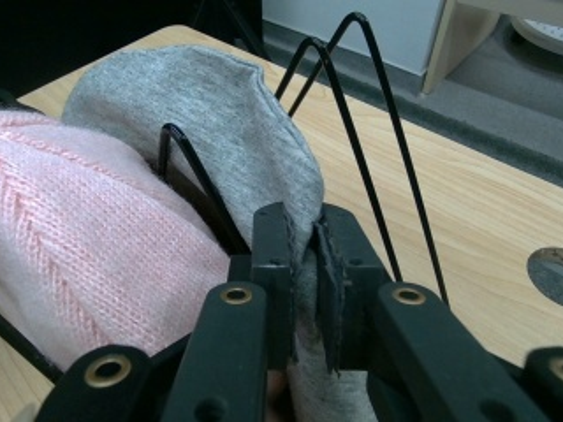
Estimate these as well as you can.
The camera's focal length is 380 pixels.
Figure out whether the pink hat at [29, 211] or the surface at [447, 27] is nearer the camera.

The pink hat at [29, 211], it seems.

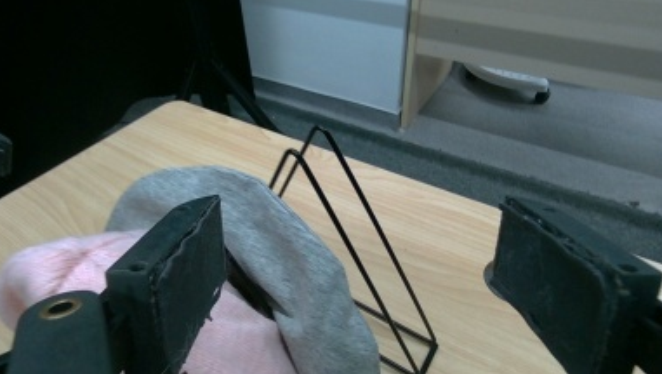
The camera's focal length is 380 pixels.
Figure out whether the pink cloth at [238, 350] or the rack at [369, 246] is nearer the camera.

The pink cloth, it seems.

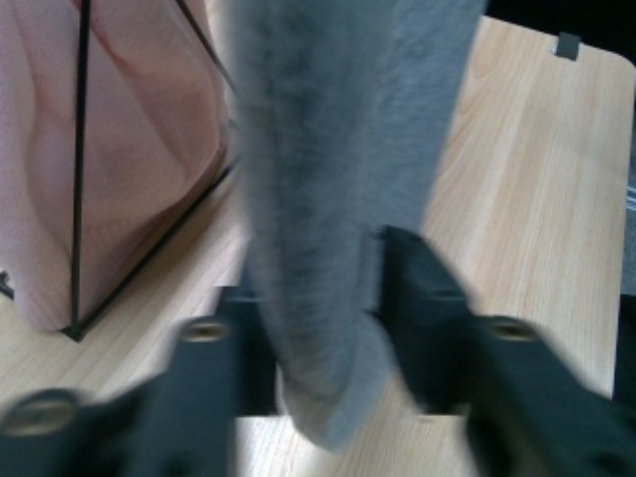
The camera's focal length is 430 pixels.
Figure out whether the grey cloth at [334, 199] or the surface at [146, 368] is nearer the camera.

The grey cloth at [334, 199], it seems.

